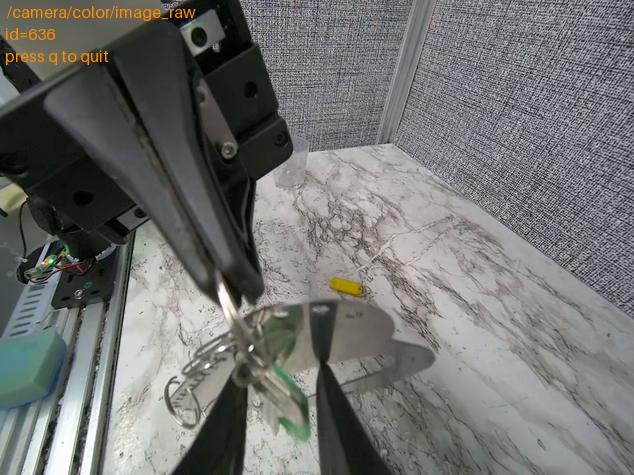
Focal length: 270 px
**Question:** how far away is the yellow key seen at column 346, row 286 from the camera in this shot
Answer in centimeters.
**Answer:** About 40.4 cm

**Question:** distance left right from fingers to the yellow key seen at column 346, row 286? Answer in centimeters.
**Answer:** 10.0 cm right

